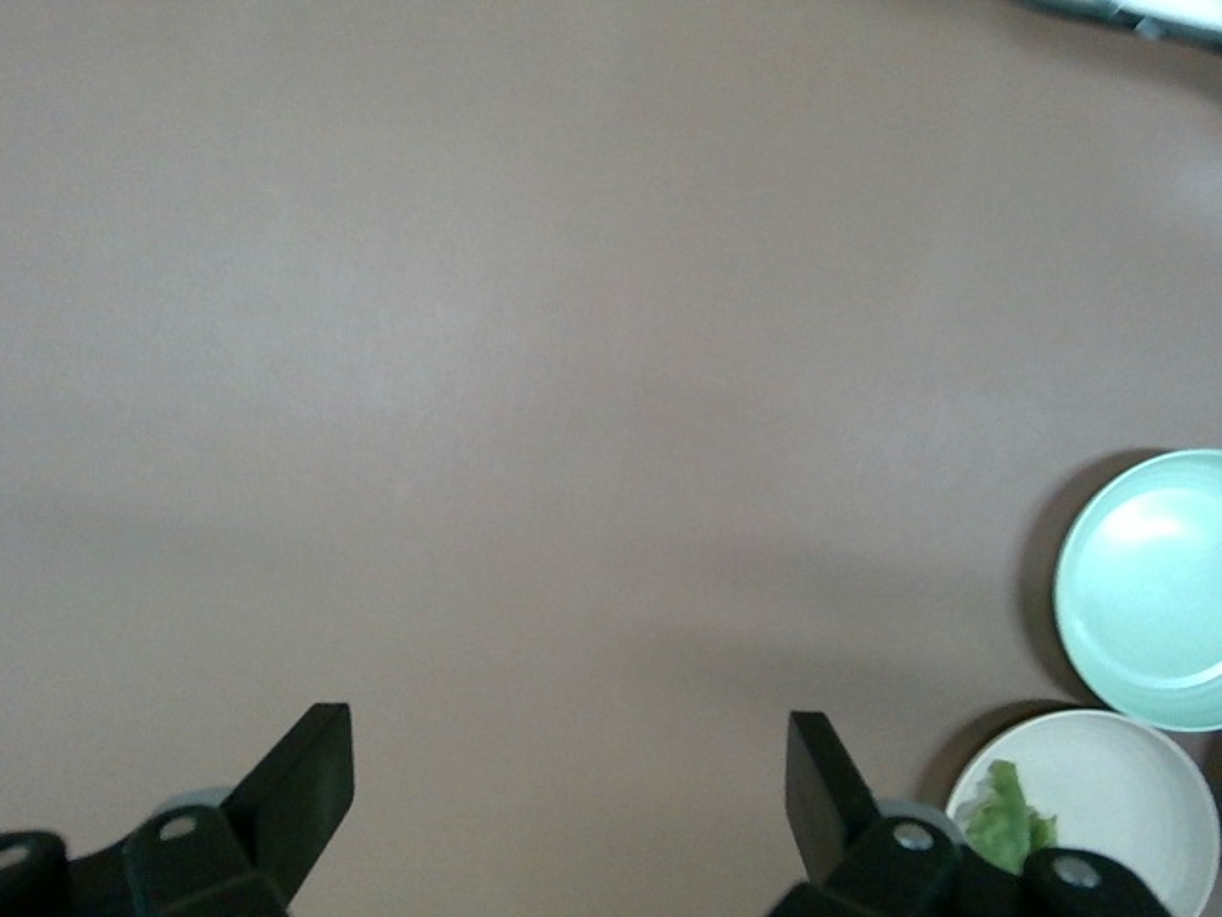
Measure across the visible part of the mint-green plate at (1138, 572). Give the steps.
Actual size ≈ 17.8 cm
Opposite edges: (1137, 465), (1137, 717)
Size in pixels = 717 - 465 = 252 px
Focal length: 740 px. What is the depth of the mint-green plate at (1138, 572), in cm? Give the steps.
Depth = focal length · actual size / size in pixels = 740 · 17.8 / 252 = 52.3 cm
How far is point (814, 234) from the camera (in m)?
0.52
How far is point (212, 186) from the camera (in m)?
0.50
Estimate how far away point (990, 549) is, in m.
0.53
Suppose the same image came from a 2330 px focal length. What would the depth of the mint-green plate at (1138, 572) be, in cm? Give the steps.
Depth = focal length · actual size / size in pixels = 2330 · 17.8 / 252 = 164.6 cm
